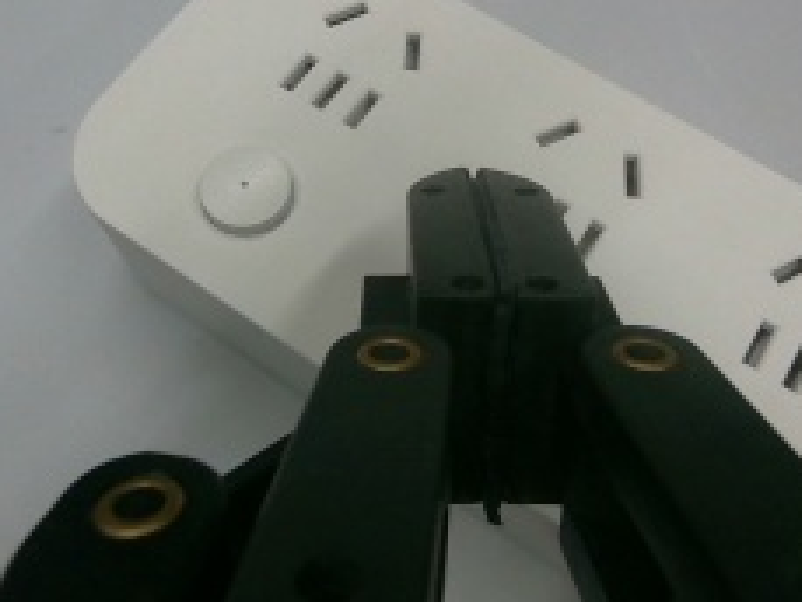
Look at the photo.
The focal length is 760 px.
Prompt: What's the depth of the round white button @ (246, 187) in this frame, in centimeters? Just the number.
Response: 12

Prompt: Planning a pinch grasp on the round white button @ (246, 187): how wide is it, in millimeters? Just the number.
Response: 14

